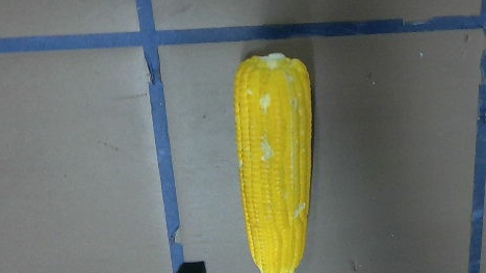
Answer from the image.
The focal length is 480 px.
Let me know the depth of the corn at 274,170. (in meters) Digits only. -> 0.319
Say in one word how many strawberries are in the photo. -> Zero
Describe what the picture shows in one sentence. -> A yellow ear of corn with some pale patches lies on a flat grayish-brown surface marked with strips of blue tape.
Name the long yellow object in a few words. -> An ear of corn
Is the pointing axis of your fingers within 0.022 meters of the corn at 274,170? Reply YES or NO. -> NO.
